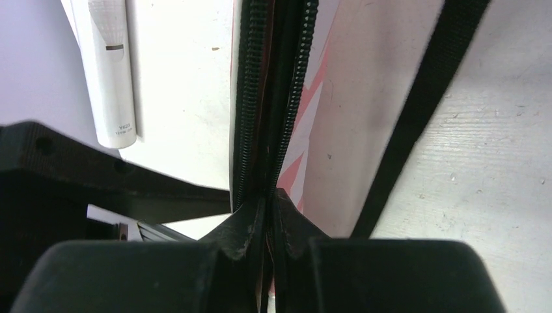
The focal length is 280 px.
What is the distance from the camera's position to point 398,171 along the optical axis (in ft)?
0.841

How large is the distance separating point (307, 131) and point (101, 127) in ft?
1.248

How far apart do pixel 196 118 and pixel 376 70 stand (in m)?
0.266

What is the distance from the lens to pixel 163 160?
52.4 cm

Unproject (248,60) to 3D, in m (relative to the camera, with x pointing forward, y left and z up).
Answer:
(0.095, 0.008, 0.032)

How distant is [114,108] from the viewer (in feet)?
1.526

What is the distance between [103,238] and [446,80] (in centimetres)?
25.7

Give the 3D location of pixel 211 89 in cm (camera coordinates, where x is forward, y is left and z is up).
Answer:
(36.8, 8.1, 8.7)

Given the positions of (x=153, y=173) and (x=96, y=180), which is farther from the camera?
(x=153, y=173)

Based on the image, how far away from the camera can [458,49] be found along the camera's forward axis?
0.195m

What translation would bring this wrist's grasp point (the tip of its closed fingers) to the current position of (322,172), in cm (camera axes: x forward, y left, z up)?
(16.0, -5.6, 0.0)

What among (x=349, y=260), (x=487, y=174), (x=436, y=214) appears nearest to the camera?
(x=349, y=260)

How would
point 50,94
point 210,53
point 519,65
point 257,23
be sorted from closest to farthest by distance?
point 257,23 < point 519,65 < point 210,53 < point 50,94

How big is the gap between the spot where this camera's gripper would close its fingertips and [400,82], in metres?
0.152

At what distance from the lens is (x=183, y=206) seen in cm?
15.8

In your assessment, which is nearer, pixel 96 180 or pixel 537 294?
pixel 96 180

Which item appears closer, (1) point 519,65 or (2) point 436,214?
(1) point 519,65

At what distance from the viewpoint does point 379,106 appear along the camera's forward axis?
244 mm

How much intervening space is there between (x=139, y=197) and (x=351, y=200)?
0.221 m

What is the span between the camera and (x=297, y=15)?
9.1cm

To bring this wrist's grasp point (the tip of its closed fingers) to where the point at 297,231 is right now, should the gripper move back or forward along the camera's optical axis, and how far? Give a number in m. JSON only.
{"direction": "back", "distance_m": 0.065}

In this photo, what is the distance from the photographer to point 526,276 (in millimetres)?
224

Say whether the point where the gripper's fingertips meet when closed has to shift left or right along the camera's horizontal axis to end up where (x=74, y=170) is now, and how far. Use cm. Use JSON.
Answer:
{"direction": "left", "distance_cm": 8.3}

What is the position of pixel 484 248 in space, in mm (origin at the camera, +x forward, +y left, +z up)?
(235, -178, -78)

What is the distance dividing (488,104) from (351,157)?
0.387 feet

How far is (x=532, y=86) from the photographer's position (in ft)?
0.588

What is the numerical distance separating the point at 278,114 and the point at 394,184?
0.642 feet
